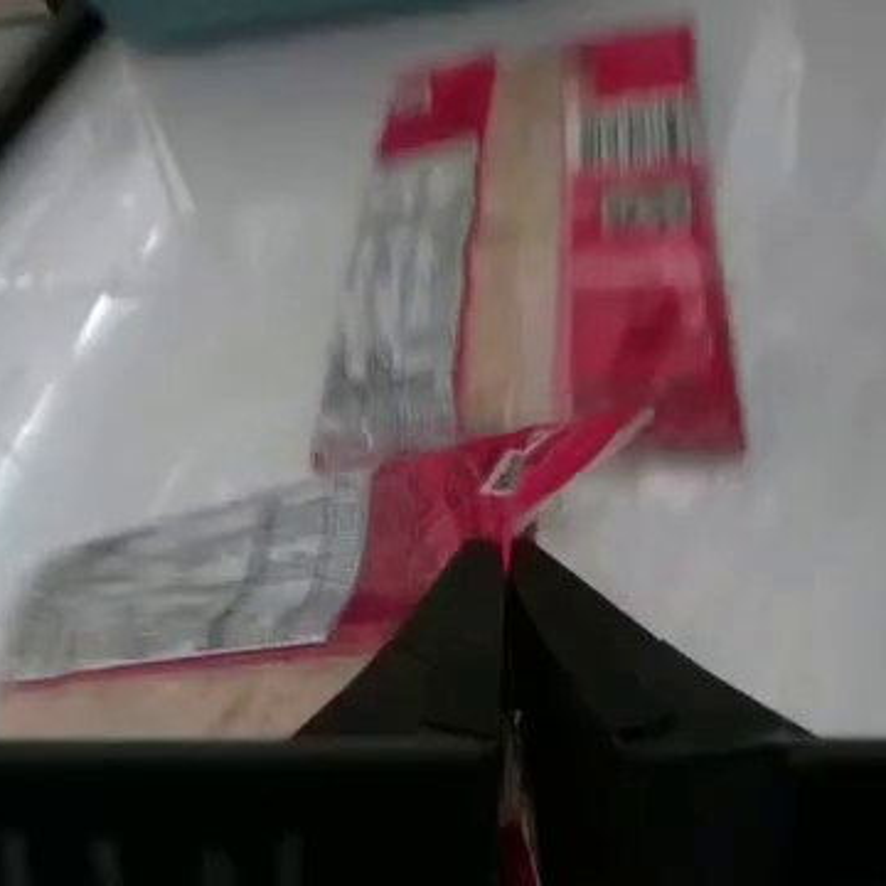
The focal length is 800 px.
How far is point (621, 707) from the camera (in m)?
0.063
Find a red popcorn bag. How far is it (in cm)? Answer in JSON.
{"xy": [530, 316], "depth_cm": 19.5}
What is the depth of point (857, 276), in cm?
19.2
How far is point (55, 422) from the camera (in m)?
0.245
